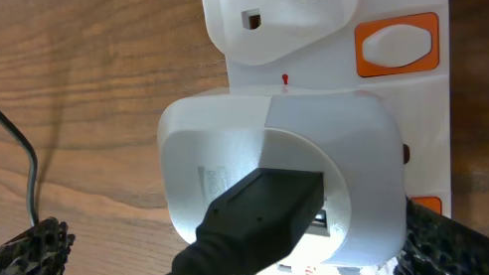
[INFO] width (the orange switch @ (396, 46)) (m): 0.015
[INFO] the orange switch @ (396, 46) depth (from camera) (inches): 3.5
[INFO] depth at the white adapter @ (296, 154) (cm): 7.2
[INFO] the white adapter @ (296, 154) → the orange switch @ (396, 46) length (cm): 4.5
